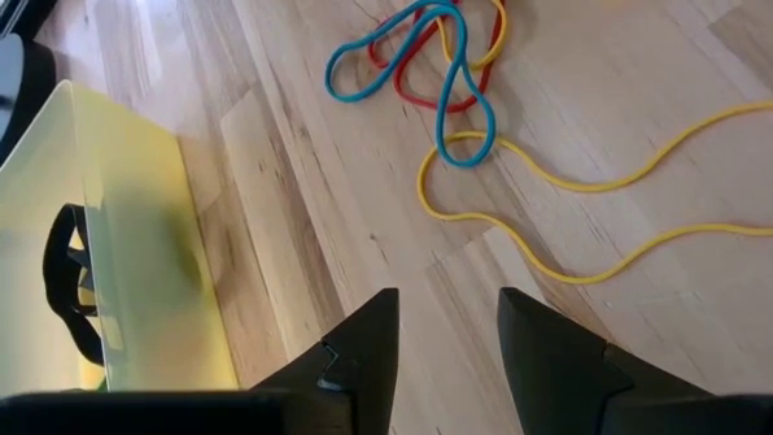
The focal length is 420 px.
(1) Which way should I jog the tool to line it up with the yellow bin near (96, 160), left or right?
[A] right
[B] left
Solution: B
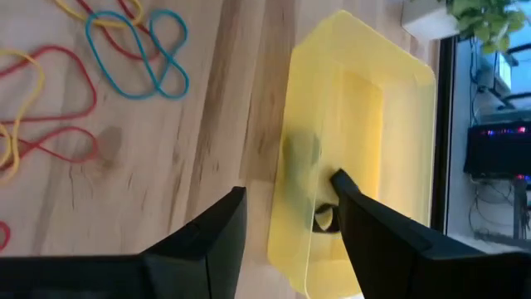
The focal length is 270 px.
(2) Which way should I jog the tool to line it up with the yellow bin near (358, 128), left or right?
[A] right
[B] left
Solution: A
